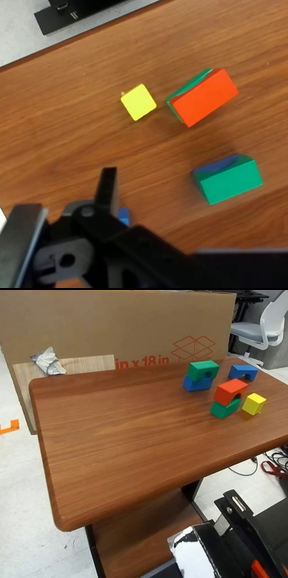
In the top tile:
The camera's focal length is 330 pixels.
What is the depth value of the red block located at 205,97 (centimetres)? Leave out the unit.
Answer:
32.3
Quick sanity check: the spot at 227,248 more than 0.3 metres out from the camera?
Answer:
Yes
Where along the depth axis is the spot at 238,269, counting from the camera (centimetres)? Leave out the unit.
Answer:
8.7
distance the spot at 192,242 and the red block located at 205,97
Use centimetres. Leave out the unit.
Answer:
19.6
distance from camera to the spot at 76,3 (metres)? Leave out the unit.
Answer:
0.878
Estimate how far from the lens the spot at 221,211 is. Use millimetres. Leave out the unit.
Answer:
409
